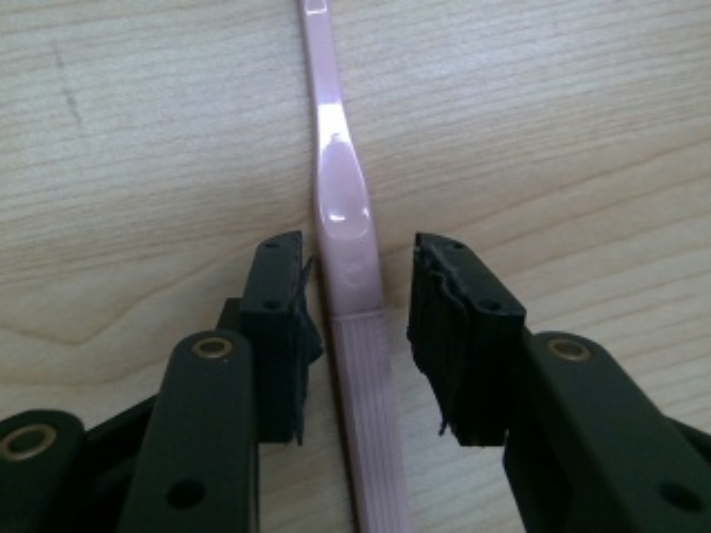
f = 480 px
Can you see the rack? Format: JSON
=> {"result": false}
